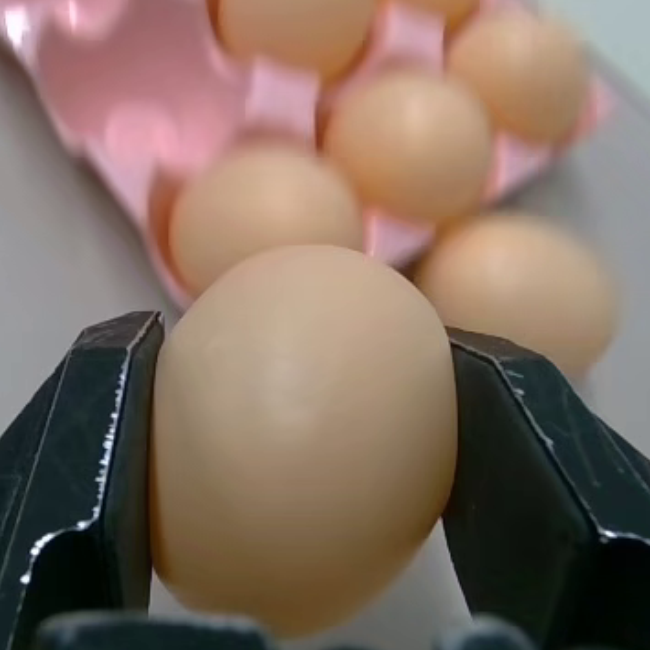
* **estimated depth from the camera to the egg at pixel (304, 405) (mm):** 76
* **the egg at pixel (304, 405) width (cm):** 3.5
